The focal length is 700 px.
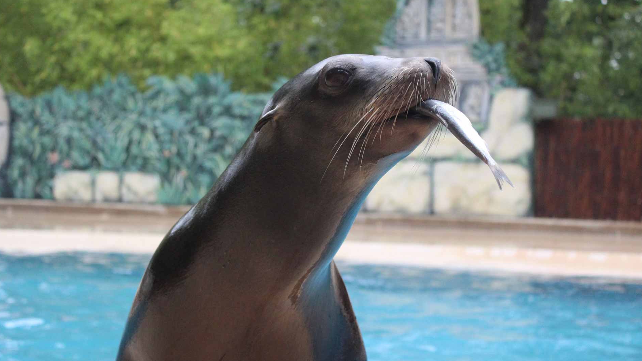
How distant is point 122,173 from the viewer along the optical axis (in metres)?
12.6

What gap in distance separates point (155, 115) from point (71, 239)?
3.70m

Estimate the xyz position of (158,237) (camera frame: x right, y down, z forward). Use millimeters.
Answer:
(-2361, 831, 10220)

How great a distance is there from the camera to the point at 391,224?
33.0 ft

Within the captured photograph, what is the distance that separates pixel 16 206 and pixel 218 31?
730cm

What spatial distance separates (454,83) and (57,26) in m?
17.2

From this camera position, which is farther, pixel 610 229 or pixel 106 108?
pixel 106 108

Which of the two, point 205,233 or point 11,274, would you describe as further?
point 11,274

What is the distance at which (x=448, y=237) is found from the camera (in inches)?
388

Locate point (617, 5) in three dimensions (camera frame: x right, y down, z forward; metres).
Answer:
(7.18, -4.26, 17.03)

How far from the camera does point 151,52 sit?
1645 centimetres

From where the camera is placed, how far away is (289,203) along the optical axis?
62.8 inches

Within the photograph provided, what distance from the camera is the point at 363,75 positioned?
1514 mm

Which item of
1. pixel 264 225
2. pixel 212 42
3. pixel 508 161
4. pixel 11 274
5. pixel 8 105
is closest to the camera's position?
pixel 264 225

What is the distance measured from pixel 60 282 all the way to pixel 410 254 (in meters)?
4.05

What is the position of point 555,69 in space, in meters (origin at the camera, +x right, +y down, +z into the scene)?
(5.51, -2.62, 16.53)

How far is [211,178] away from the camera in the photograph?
12.4m

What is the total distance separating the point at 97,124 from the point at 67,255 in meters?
5.27

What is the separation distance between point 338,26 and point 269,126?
1638 cm

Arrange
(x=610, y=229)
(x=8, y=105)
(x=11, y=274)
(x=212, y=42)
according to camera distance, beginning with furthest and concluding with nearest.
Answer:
(x=212, y=42), (x=8, y=105), (x=610, y=229), (x=11, y=274)

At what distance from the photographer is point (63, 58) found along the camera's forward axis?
56.4ft

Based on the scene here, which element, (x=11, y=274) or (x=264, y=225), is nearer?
(x=264, y=225)

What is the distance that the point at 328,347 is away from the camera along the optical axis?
1.83 metres
